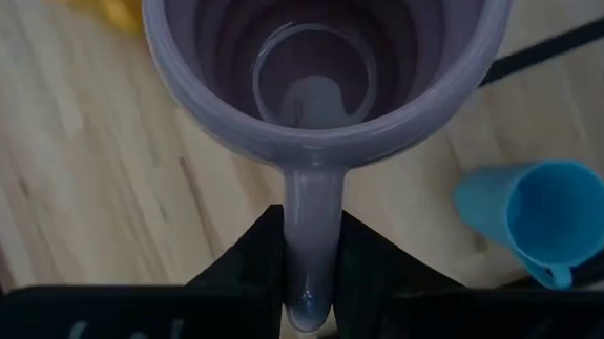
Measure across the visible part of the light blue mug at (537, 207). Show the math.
Physical span ~ 8.6 cm
Edges: (506, 246), (574, 162)
Span in the image = sqrt((574 - 506)**2 + (246 - 162)**2) = 108 px
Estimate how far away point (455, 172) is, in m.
0.367
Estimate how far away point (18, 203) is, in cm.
36.9
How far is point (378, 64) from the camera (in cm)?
14.7
